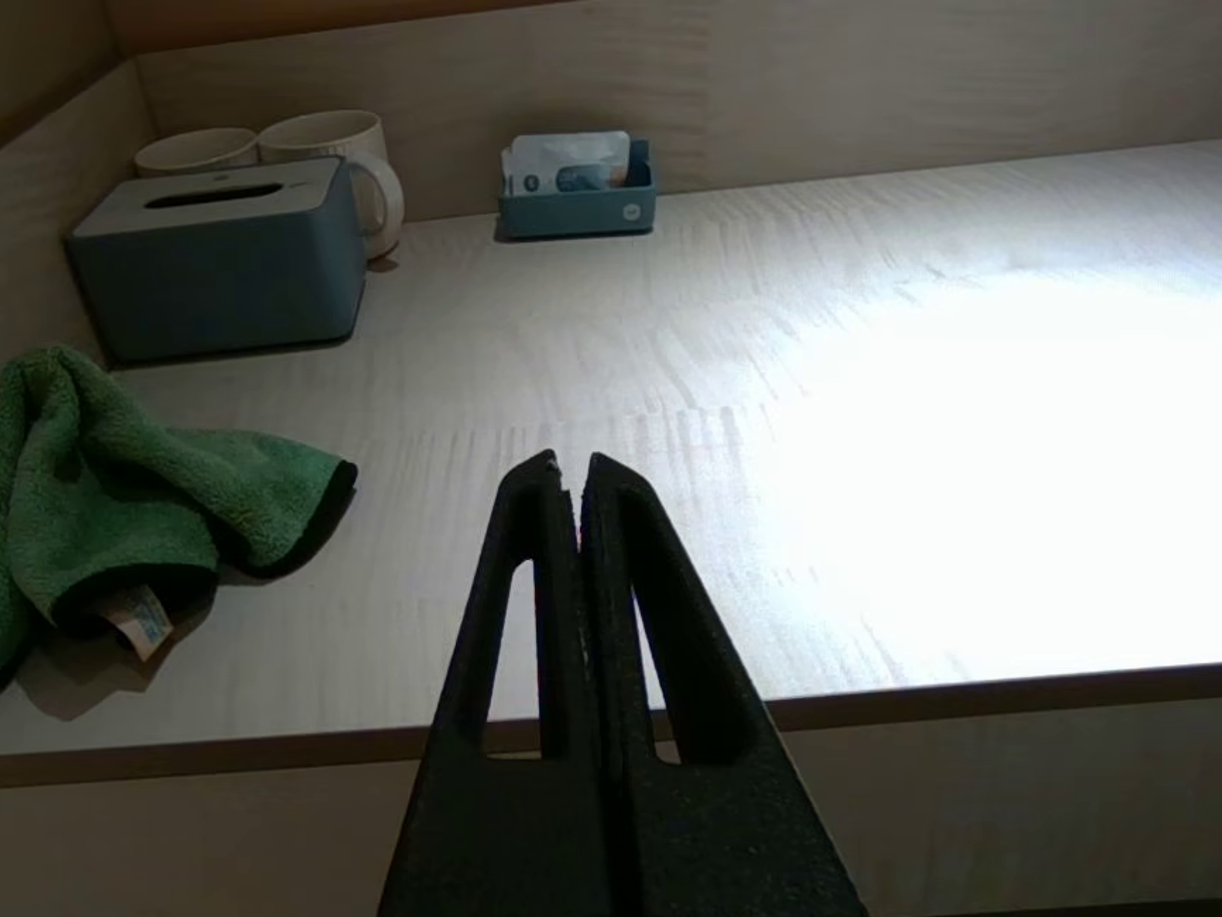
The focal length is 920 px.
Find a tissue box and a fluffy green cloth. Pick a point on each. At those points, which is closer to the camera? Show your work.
Tissue box: pixel (220, 263), depth ≈ 54.7 cm
Fluffy green cloth: pixel (120, 502), depth ≈ 39.6 cm
Depths: 39.6 < 54.7
Answer: fluffy green cloth
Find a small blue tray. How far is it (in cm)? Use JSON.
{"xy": [590, 213], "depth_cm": 67.7}
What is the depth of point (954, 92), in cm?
69.4
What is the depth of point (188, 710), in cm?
35.6
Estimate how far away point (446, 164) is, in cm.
72.4
